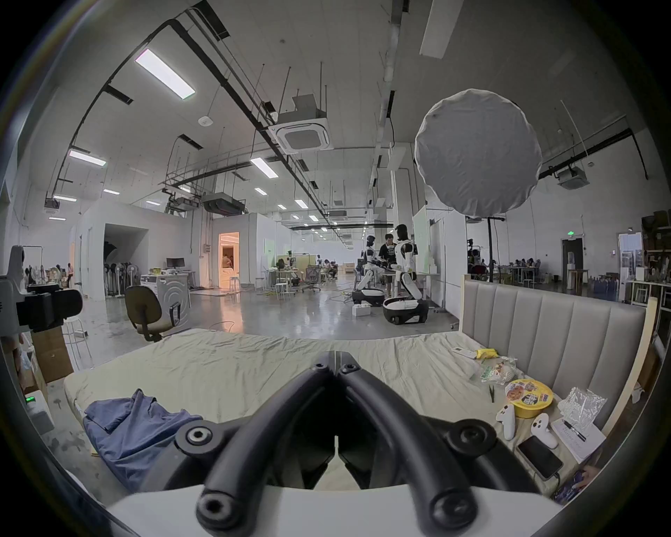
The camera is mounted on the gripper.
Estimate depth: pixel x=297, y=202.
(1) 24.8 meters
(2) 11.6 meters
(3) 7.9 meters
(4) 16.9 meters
(3) 7.9 meters
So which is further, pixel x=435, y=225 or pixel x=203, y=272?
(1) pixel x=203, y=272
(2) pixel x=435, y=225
(1) pixel x=203, y=272
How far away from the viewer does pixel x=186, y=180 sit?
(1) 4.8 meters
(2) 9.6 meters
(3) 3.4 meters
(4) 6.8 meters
(1) 4.8 meters
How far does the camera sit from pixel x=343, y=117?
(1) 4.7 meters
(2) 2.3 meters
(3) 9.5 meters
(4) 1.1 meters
(1) 4.7 meters
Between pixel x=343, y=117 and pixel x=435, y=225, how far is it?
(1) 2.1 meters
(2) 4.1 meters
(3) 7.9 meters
(2) 4.1 meters
